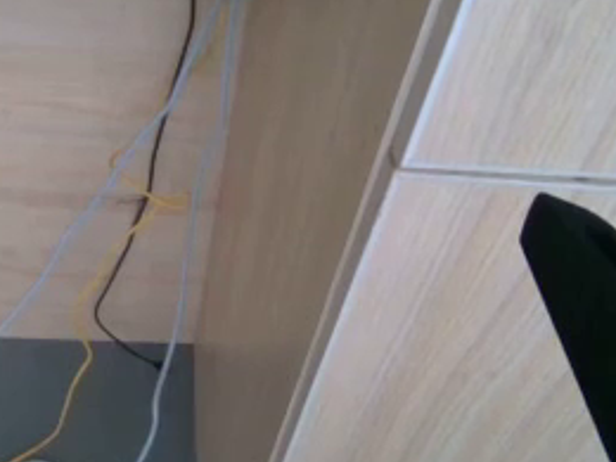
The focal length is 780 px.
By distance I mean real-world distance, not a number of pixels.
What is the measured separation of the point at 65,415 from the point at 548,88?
959 mm

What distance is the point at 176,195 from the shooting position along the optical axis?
104.5cm

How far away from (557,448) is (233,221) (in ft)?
1.337

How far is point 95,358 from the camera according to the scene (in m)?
1.212

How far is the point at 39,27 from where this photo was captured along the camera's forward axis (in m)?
0.857

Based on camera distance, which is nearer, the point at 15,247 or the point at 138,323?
the point at 15,247

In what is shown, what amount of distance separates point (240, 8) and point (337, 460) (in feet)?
1.575

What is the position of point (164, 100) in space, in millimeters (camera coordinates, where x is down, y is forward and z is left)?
(-153, 948, 170)

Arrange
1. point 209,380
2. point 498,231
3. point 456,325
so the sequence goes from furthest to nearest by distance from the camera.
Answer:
point 209,380 > point 456,325 > point 498,231

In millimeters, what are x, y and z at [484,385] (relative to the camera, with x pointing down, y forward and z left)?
(105, 557, -117)

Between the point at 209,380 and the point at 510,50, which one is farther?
the point at 209,380

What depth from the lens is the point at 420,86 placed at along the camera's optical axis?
37.8 centimetres

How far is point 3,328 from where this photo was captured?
3.963 feet

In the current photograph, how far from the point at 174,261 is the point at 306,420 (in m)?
0.600

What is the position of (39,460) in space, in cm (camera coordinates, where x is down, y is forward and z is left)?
(33.5, 109.4, 38.3)

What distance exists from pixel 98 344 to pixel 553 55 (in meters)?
1.001

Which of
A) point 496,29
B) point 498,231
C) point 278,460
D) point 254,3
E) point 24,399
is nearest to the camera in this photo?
point 496,29

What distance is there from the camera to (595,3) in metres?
0.352

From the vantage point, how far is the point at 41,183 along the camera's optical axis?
1.012 metres

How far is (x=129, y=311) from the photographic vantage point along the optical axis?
3.934ft

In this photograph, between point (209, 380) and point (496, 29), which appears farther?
point (209, 380)

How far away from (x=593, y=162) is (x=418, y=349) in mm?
163

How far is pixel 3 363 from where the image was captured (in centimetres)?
118.1
